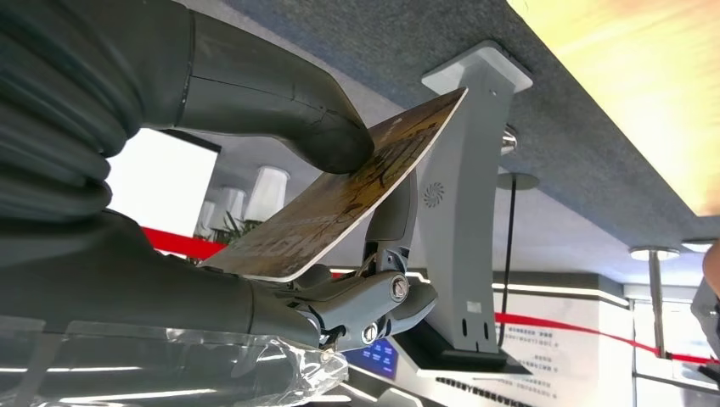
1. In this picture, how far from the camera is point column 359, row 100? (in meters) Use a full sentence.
The picture puts point column 359, row 100 at a depth of 1.78m.
